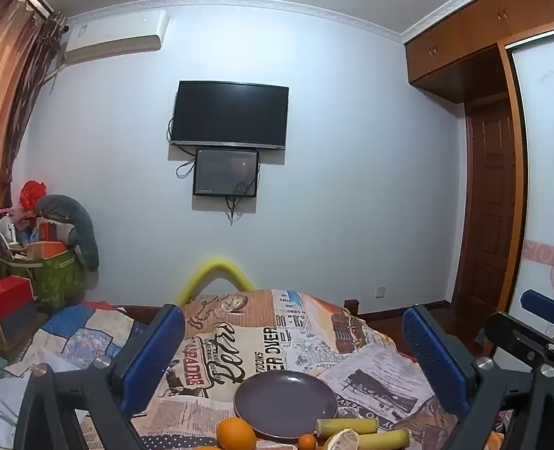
Measured in 3D, the distance from the surface at 469,281 to the surface at 353,15 is 2.53 meters.
Relative to the camera, the surface at 185,93 sits at a depth of 1.45 meters.
From the viewpoint of this photo, the surface at 172,209 is 1.59 meters away.
Along the camera's viewing axis, the surface at 142,289 is 1.59 meters out.
The straight-line distance between the surface at 325,446 and the surface at 172,209 is 1.57 meters.
Taking depth into account, the surface at 142,289 and the surface at 185,93 are 1.32 meters apart.
The distance from the camera to the surface at 325,446 exceeds that to the surface at 505,341 by 0.17 meters.
Between the surface at 353,15 and the surface at 469,281, the one closer to the camera is the surface at 353,15.
